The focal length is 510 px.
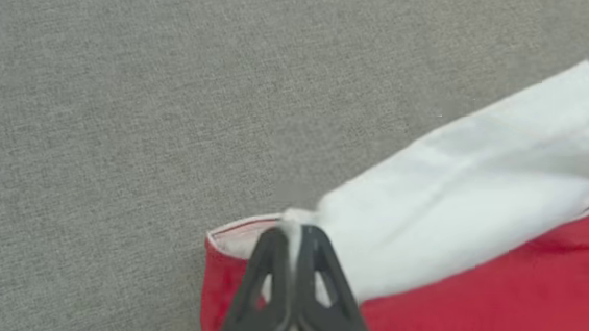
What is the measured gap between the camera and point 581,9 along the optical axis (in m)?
0.370

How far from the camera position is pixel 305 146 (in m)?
0.268

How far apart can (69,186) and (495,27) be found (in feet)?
0.906

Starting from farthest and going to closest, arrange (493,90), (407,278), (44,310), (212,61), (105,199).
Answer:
(493,90)
(212,61)
(105,199)
(44,310)
(407,278)

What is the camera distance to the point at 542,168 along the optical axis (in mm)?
159

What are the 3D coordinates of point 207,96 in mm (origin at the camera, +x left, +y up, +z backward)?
(45, 37, -270)

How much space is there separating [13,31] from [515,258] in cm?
28.8

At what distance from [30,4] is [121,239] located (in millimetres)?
149

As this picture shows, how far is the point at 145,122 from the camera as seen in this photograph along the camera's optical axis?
0.840ft

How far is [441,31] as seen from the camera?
12.92 inches

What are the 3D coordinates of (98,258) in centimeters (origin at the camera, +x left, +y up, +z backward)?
(8.7, -4.1, -22.1)

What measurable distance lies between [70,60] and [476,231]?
218mm

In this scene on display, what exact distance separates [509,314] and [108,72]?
238 millimetres

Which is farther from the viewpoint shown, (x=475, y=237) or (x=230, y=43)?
(x=230, y=43)

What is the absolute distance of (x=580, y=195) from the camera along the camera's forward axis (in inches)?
6.37

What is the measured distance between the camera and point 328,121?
10.94 inches

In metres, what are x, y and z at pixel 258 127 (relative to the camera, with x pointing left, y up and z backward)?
(0.019, 0.020, -0.268)

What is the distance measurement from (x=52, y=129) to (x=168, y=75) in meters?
0.065

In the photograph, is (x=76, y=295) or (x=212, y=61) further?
(x=212, y=61)

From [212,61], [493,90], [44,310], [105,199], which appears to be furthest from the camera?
[493,90]

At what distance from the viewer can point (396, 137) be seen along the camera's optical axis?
0.925 feet

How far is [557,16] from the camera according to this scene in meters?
0.361
